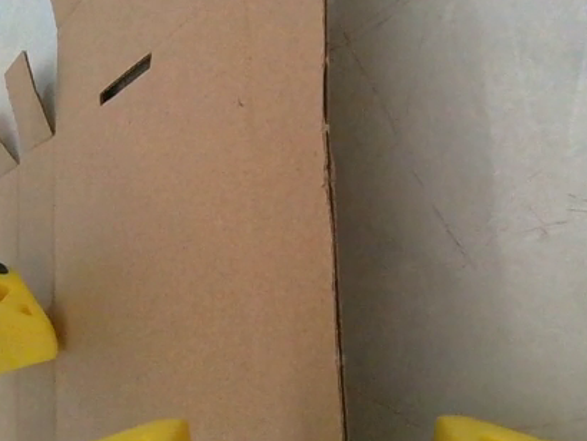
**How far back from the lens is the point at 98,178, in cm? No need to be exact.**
20 cm

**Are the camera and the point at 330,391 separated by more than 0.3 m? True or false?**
false

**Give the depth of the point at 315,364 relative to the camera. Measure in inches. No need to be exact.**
5 in

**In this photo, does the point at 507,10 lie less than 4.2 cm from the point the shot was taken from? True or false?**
false

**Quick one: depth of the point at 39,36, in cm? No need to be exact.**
26 cm

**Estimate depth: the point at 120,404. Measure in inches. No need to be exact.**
7 in

